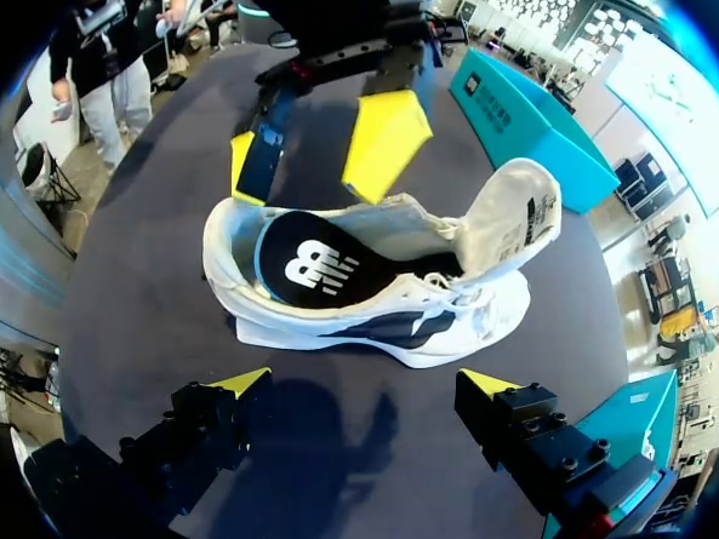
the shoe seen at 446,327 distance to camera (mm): 182
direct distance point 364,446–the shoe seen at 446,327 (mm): 125
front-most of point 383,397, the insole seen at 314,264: insole seen at 314,264
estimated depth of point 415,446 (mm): 188
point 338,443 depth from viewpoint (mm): 180
